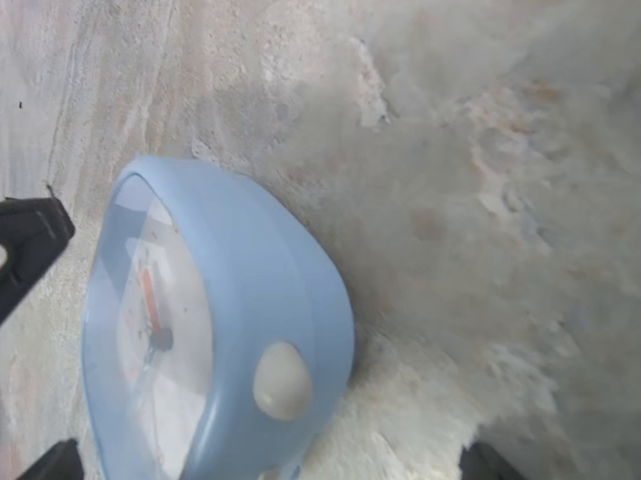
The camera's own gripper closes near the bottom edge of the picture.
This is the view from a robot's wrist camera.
The horizontal and vertical correction to target the clock located at (223, 337) is 1.2 centimetres left and 3.0 centimetres up.
The fingertips would draw even with the clock located at (223, 337) after a forward move of 0.6 centimetres.
From the viewpoint of this photo, the cream button located at (283, 378) is 8.8 centimetres away.
